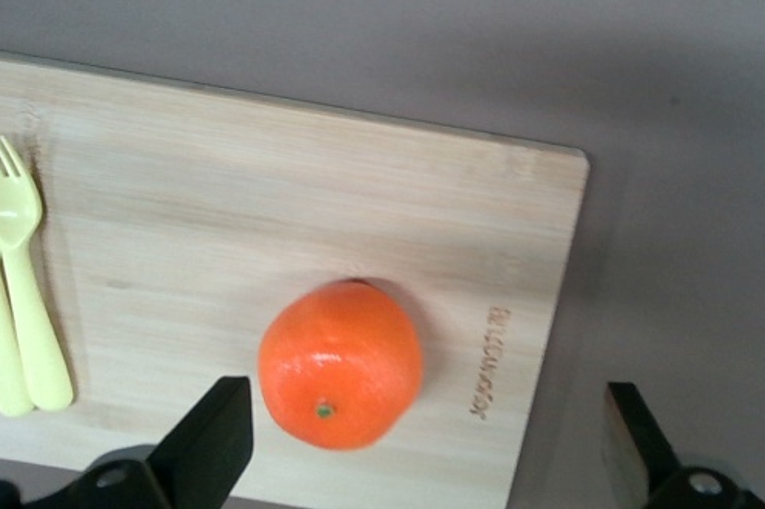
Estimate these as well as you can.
[request] What vertical offset, in the gripper frame, lies between the board @ (202, 205) and the gripper's approach axis? In mm, please. Answer in JSON. Use signs: + is down.
[reply] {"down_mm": -43}
[request] is the gripper right of the orange @ (340, 355)
Answer in JSON.
[reply] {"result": true}
[request] how far do the fingers have to go forward to get to the board @ (202, 205)
In mm, please. Answer in JSON.
[reply] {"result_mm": 130}
[request] Is the board @ (202, 205) located at the right of the gripper, in this picture? Answer in JSON.
[reply] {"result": false}
[request] How far forward of the tool tip is the orange @ (340, 355), along the tool axis? In mm, please. Answer in JSON.
[reply] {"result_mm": 91}
